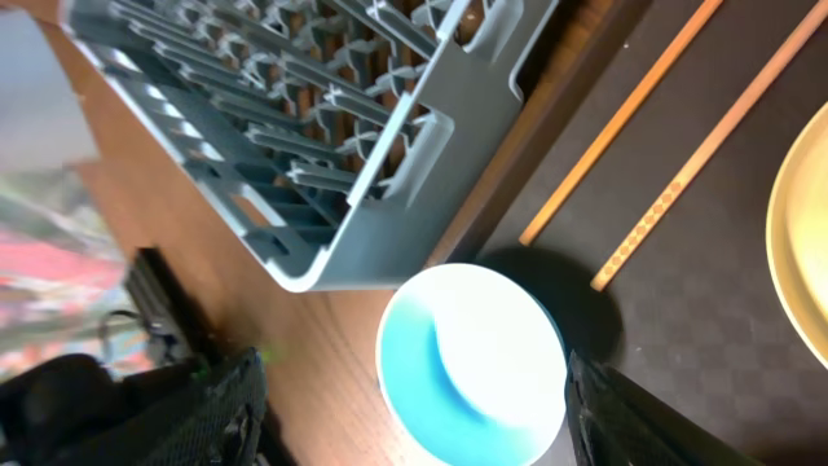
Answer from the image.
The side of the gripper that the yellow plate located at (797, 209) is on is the right.
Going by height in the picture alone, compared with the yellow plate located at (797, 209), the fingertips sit lower.
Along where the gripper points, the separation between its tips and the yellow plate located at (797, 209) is 4 inches.
